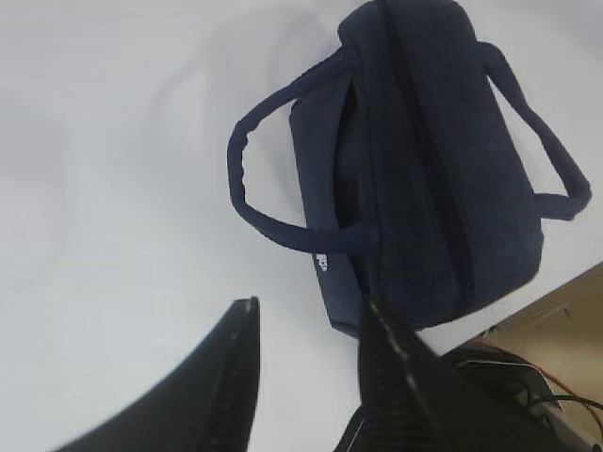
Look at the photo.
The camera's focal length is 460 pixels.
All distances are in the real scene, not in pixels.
spatial distance the spot at <287, 239> to the spot at <17, 211>: 0.32 m
distance camera to the spot at <287, 239>: 0.30 m
point-to-point distance the spot at <105, 428>–the spot at <55, 131>: 0.49 m
the spot at <17, 211> depth value: 0.46 m
the spot at <467, 427> depth value: 0.07 m
the spot at <70, 123> farther than the spot at <105, 428> by: 0.42 m
real distance the spot at <70, 123> to the spot at <467, 427>: 0.51 m
